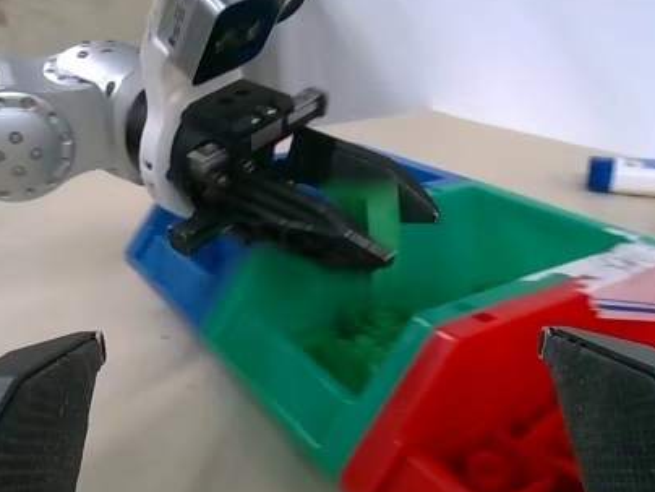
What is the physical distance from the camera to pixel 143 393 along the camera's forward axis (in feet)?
1.03

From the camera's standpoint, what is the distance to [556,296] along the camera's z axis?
0.796 feet

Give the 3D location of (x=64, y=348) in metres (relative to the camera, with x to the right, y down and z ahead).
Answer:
(-0.036, 0.014, 0.086)

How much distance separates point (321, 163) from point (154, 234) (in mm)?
139

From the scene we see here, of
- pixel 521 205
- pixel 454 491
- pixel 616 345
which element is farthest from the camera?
pixel 521 205

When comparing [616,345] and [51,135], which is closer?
[616,345]

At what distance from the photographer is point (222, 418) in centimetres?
29.6

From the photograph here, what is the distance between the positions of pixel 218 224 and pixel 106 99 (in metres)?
0.09

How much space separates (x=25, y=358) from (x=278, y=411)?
0.18m

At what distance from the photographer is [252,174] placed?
0.27m

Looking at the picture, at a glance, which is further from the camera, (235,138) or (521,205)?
(521,205)

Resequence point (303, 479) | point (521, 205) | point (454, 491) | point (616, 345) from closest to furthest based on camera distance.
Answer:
point (616, 345) → point (454, 491) → point (303, 479) → point (521, 205)

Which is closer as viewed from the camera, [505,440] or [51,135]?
[505,440]

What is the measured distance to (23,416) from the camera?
7.0 cm

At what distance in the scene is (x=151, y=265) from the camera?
1.245 ft

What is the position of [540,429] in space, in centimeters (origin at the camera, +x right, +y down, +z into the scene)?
(7.8, 6.7, 23.3)

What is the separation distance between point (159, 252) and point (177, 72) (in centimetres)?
14.3

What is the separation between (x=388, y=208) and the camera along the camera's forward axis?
278 mm

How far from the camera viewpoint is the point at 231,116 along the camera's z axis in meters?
0.27

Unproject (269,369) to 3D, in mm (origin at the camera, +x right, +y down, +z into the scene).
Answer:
(-25, 52, 270)

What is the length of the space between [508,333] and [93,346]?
0.16 metres

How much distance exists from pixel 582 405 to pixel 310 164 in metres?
0.23

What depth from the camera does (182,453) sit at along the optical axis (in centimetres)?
27.4
